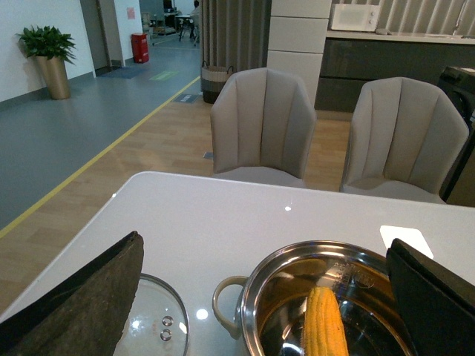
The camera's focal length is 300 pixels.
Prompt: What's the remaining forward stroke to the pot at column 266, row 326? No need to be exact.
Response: 17 cm

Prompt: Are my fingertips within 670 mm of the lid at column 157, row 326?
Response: Yes

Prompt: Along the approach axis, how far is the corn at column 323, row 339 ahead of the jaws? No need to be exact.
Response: 10 cm

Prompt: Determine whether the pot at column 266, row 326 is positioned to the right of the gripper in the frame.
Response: Yes

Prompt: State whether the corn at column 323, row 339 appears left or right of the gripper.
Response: Right

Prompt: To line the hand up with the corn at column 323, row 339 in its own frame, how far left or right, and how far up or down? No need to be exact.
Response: Right by 8 cm, down by 21 cm

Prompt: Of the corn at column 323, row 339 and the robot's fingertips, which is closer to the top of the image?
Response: The robot's fingertips

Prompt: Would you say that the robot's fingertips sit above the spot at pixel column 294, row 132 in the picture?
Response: No

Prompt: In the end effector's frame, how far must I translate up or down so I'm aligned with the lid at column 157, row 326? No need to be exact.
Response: Down by 35 cm

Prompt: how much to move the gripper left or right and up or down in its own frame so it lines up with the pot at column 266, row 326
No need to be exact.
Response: Right by 3 cm, down by 29 cm

